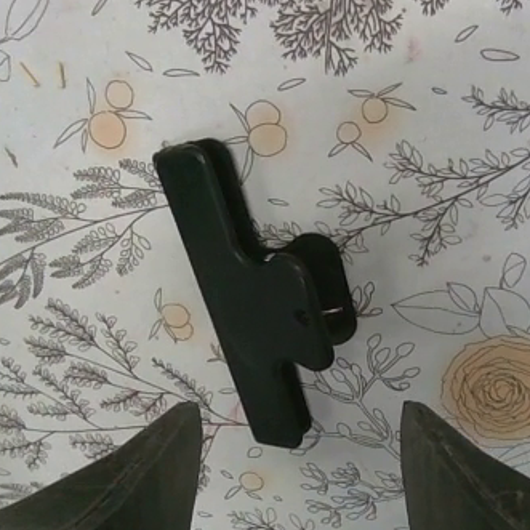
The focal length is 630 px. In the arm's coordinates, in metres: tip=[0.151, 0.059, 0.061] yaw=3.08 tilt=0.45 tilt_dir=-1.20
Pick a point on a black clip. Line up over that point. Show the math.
Black clip: pixel (279, 305)
Going straight down, the gripper lands at: (326, 350)
Offset right in the image ≈ -0.014 m
Offset up in the image ≈ 0.013 m
Image right, in the arm's axes = (cos(yaw), sin(yaw)) = (cos(3.08), sin(3.08)) = (-0.998, 0.062)
Image up, in the arm's axes = (-sin(yaw), cos(yaw)) = (-0.062, -0.998)
Move = offset right · image right + offset up · image up = -0.014 · (-0.998, 0.062) + 0.013 · (-0.062, -0.998) = (0.013, -0.014) m
New position = tip + move = (0.151, 0.059) + (0.013, -0.014) = (0.164, 0.045) m
Length of the move = √(0.013² + (-0.014)²) = 0.019 m
Already lined up (within 0.02 m)? 0.019 < 0.02, so yes
